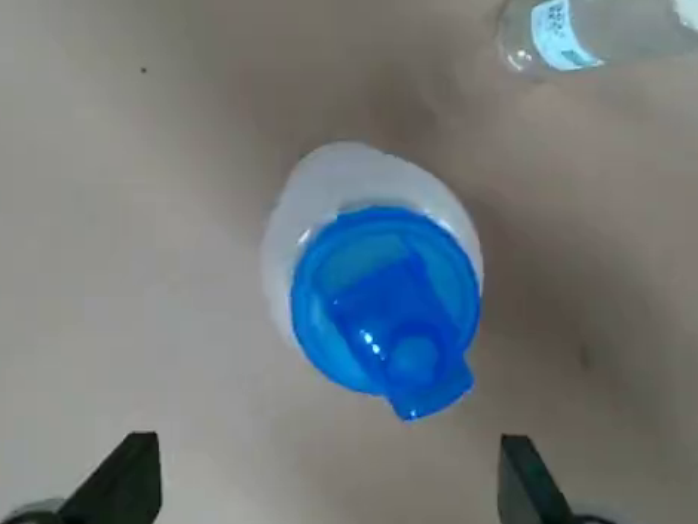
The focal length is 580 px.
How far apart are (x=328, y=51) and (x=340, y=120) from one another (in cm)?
4.7

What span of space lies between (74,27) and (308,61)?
0.507ft

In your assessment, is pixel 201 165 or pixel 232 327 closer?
pixel 201 165

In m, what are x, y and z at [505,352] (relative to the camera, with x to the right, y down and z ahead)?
(0.125, 0.072, 0.457)

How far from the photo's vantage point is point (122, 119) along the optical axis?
39.7 cm

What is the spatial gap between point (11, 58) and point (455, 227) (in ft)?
1.110

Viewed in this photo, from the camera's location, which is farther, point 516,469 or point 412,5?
point 412,5

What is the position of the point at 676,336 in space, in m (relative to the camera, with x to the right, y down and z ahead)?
(0.268, 0.061, 0.463)

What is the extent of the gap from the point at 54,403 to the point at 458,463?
0.323 meters

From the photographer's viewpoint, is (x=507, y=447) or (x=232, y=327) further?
(x=232, y=327)

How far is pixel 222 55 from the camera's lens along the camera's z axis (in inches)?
15.39

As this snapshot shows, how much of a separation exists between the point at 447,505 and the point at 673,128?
0.352 metres

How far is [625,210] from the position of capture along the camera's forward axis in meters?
0.434

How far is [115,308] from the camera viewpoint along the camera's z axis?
0.428 meters

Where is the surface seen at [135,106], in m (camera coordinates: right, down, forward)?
(-0.145, -0.107, 0.395)

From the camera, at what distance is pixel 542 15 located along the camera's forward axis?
1.037 ft

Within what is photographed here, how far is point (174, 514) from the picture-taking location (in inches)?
18.60

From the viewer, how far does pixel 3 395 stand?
43.9cm

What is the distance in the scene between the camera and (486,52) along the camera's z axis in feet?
1.315

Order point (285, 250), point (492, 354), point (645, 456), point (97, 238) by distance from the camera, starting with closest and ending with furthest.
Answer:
point (285, 250) < point (97, 238) < point (492, 354) < point (645, 456)

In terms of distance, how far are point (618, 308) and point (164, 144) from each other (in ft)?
1.204

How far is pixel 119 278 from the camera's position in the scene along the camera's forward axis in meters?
0.423

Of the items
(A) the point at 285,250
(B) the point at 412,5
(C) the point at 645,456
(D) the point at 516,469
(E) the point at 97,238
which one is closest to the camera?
(D) the point at 516,469
